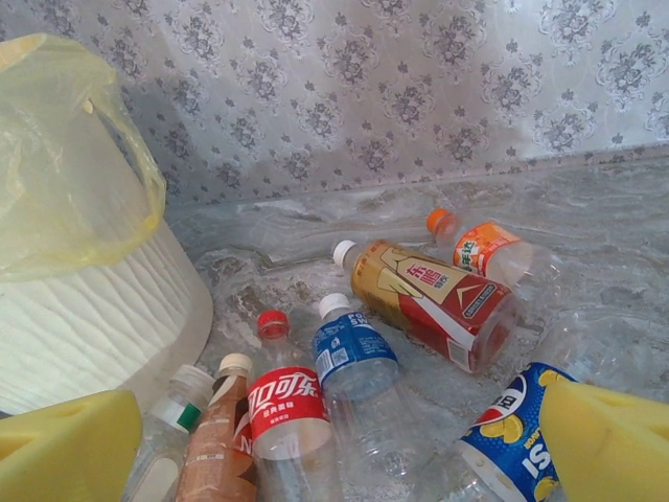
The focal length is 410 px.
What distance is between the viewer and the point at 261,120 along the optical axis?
55.3 cm

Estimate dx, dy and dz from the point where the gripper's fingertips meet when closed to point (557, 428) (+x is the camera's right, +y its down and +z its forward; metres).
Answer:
(0.047, 0.003, -0.006)

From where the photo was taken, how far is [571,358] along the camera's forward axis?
310 mm

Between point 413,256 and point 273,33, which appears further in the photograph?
point 273,33

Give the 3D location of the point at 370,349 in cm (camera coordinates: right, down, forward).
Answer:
(2.7, 7.7, 32.1)

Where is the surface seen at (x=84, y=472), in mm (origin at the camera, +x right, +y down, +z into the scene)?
(-46, 41, 74)

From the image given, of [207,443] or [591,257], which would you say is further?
[591,257]

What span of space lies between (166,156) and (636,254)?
0.62m

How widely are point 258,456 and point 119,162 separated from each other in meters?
0.25

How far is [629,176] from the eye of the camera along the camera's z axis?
1.470 feet

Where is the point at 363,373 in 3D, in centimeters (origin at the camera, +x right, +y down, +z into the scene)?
(2.1, 9.3, 30.9)

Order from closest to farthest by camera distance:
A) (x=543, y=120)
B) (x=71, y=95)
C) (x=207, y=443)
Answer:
(x=71, y=95)
(x=207, y=443)
(x=543, y=120)

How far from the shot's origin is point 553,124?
47.8cm

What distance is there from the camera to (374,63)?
1.536ft

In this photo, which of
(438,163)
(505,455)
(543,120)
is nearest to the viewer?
(505,455)

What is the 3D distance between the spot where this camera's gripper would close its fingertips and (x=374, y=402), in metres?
0.22

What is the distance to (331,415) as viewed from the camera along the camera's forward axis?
1.004 ft

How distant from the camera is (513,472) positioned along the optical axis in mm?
235

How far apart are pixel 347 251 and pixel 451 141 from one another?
219mm

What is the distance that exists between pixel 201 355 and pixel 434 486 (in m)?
0.27

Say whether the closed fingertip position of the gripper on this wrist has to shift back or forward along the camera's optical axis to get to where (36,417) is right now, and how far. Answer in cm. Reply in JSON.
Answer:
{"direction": "back", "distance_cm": 1.7}

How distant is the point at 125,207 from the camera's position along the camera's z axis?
329mm

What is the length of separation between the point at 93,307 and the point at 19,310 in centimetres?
4.9

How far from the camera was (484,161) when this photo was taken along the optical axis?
531mm

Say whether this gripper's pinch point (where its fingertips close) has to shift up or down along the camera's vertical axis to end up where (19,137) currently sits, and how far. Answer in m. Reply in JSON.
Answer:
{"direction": "up", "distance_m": 0.101}

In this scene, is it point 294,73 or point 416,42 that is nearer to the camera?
point 416,42

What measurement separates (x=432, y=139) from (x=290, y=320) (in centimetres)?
29.1
